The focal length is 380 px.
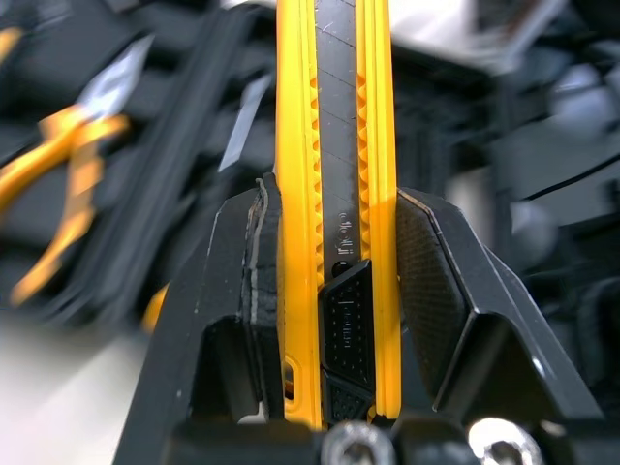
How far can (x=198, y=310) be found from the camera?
0.189ft

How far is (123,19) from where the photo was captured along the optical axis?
26.3 centimetres

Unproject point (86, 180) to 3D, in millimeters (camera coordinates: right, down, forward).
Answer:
(-117, -27, 196)

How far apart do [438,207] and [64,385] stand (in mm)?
171

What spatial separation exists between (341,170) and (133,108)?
183mm

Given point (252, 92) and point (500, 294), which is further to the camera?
point (252, 92)

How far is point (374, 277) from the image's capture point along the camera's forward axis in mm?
88

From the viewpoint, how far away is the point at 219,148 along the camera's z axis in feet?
0.721

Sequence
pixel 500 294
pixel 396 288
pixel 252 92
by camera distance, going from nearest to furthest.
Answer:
1. pixel 500 294
2. pixel 396 288
3. pixel 252 92

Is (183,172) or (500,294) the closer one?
(500,294)

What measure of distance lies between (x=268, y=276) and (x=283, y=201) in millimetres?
31

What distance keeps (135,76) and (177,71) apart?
1.04 inches

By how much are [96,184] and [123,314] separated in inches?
3.05

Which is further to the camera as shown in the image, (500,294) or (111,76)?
(111,76)

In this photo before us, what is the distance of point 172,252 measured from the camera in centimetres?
18.2

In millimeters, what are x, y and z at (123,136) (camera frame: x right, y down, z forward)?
(-107, -55, 215)

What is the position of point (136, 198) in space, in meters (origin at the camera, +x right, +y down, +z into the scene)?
(-0.090, -0.018, 0.194)

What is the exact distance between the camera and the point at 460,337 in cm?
6.0

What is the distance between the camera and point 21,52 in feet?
0.764

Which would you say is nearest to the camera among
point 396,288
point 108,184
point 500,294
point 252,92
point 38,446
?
point 500,294

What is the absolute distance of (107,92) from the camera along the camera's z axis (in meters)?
0.229

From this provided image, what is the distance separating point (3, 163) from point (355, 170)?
197mm

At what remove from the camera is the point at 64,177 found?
19.5cm
